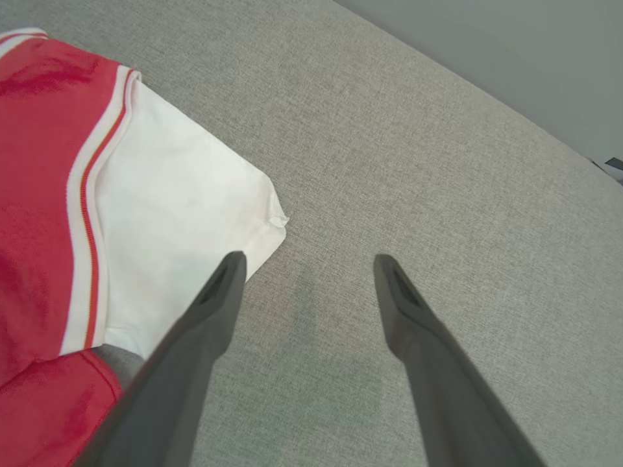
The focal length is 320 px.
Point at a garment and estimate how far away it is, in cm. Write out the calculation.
Pixel: (71, 205)
Opposite edges: (84, 52), (84, 410)
Size in pixels = 410 - 52 = 358 px
True size ≈ 19.6 cm
Distance from the camera = focal length · true size / size in pixels = 320 · 19.6 / 358 = 17.5 cm
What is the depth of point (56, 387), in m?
0.150
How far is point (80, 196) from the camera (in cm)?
17.2
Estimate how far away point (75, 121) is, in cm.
17.6
